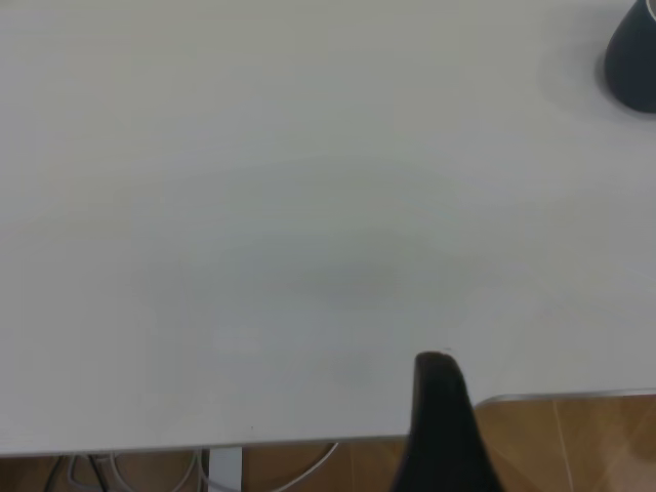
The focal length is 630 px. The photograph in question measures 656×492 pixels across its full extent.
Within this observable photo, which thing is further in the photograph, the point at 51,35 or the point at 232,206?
the point at 51,35

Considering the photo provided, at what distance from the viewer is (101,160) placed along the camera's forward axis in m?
0.539

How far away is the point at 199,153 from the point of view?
1.777 feet

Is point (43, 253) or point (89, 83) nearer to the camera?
point (43, 253)

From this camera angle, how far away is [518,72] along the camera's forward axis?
575 mm

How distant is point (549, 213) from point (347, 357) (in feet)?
0.672

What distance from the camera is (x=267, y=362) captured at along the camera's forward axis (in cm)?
46.6

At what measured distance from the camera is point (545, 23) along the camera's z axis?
599 millimetres

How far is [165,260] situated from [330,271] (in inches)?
5.17

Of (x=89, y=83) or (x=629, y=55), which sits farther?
(x=89, y=83)

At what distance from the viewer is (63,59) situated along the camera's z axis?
1.915 feet

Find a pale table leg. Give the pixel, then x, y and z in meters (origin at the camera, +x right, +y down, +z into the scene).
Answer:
(226, 470), at (-0.195, 0.390, 1.131)

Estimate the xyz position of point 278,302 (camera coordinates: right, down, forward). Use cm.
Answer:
(-4.4, 3.8, 48.5)

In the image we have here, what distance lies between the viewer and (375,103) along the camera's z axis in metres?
0.563

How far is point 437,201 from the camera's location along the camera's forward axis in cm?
52.1

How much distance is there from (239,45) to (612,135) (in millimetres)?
344

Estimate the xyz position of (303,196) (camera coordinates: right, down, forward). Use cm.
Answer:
(-2.6, -4.8, 52.4)

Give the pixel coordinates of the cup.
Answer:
(634, 64)

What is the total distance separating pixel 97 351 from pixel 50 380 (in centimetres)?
3.8
